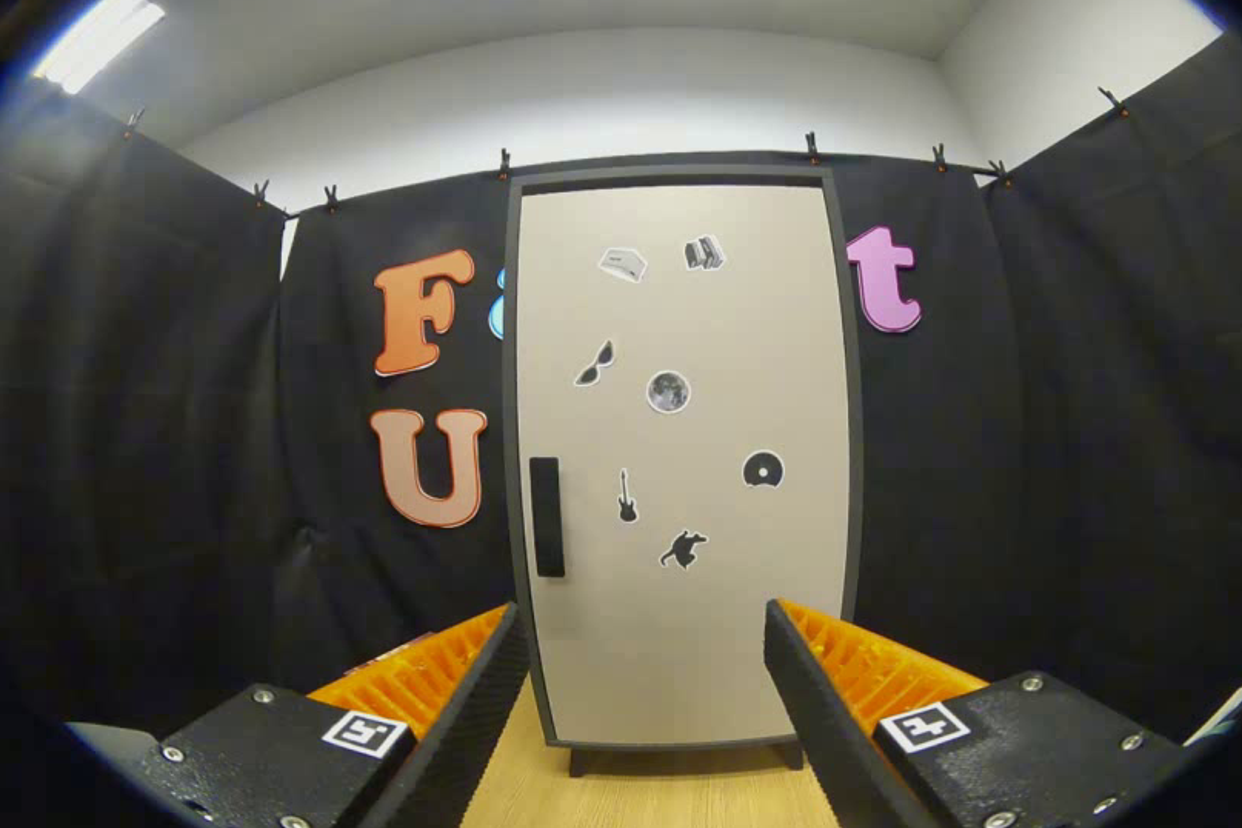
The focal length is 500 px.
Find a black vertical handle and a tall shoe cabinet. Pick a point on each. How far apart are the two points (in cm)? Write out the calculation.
Black vertical handle: at (547, 516), depth ≈ 44.0 cm
Tall shoe cabinet: at (681, 474), depth ≈ 44.0 cm
Gap across the image ≈ 12.9 cm
Depth gap = 44.0 - 44.0 = 0.0 cm
Distance = sqrt(gap across the image^2 + depth gap^2) = sqrt(12.9^2 + 0.0^2) = 12.9 cm
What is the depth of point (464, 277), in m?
1.08
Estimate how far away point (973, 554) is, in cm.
102.3
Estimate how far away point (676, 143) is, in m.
1.27
